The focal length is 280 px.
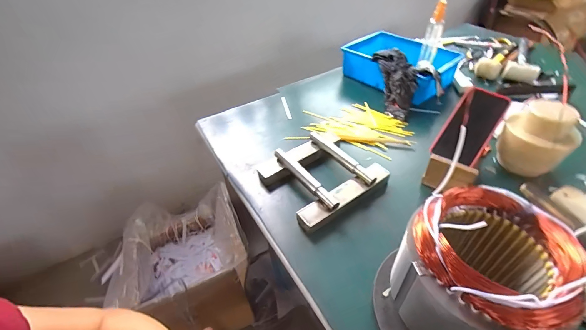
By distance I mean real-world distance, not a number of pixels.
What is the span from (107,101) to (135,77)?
8.54 inches

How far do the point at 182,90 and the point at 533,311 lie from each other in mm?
1480

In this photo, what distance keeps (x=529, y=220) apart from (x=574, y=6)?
1.74 m

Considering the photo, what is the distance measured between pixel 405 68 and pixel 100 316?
74.6 cm

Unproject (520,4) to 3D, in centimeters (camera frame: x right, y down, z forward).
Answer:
(115.1, -81.5, 144.2)

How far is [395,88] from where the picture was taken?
0.71 metres

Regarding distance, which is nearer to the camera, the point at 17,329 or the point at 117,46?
the point at 17,329

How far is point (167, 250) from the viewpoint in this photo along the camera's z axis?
1.03 metres

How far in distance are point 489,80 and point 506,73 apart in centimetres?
4.1

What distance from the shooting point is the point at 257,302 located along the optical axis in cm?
108.0

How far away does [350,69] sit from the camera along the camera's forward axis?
0.86 metres

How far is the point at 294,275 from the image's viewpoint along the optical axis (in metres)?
0.44

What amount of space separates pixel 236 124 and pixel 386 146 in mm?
365

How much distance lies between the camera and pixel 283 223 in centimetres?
50.7

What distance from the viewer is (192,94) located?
1.45 metres

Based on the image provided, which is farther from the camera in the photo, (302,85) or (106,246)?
(106,246)

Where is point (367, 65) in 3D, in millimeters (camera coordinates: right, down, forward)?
(206, -275, 791)

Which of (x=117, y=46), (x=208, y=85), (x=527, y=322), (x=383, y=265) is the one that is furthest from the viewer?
(x=208, y=85)

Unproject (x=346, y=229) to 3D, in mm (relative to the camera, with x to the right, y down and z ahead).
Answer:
(92, 111, 491)

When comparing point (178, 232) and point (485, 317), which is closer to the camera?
point (485, 317)

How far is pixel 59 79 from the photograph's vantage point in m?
1.26

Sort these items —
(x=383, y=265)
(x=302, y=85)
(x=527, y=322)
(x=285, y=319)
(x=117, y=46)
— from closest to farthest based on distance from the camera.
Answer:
(x=527, y=322) < (x=383, y=265) < (x=302, y=85) < (x=285, y=319) < (x=117, y=46)

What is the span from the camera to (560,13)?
1.36 m
